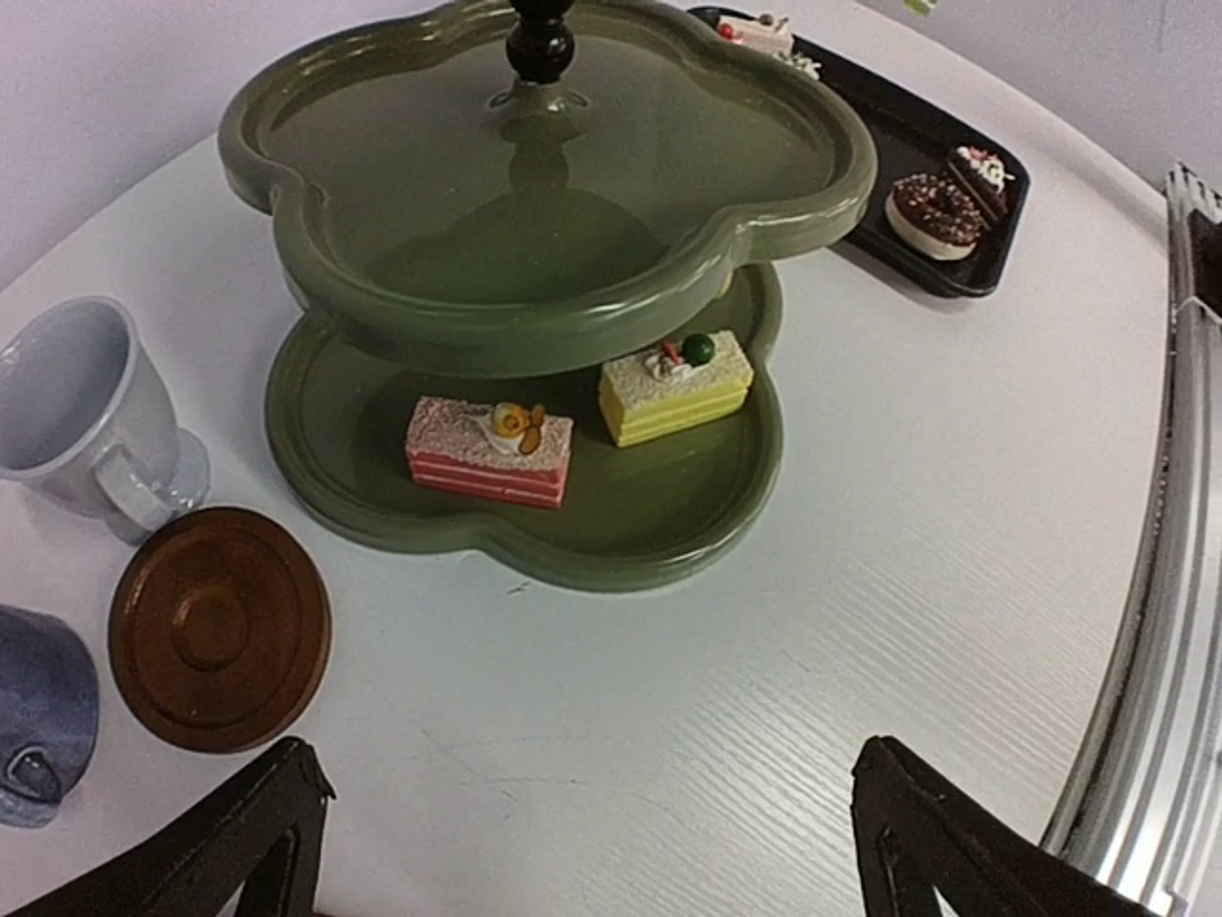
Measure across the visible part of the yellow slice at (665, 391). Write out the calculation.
True size ~ 7.0 cm
Edges: (602, 410), (750, 366)
Size in pixels = sqrt((750 - 602)**2 + (410 - 366)**2) = 154 px
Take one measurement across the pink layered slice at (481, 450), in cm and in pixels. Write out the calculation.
True size ~ 6.6 cm
Edges: (408, 439), (568, 464)
Size in pixels = sqrt((568 - 408)**2 + (464 - 439)**2) = 162 px
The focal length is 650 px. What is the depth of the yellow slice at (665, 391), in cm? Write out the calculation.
Depth = focal length * true size / size in pixels = 650 * 7.0 / 154 = 29.5 cm
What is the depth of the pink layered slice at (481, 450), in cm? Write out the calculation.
Depth = focal length * true size / size in pixels = 650 * 6.6 / 162 = 26.5 cm
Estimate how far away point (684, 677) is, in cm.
25.3
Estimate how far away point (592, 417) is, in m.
0.304
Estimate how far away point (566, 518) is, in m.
0.277
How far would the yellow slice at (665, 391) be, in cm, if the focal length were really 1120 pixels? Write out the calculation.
Depth = focal length * true size / size in pixels = 1120 * 7.0 / 154 = 50.9 cm
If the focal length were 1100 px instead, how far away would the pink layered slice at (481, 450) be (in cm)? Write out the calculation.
Depth = focal length * true size / size in pixels = 1100 * 6.6 / 162 = 44.8 cm
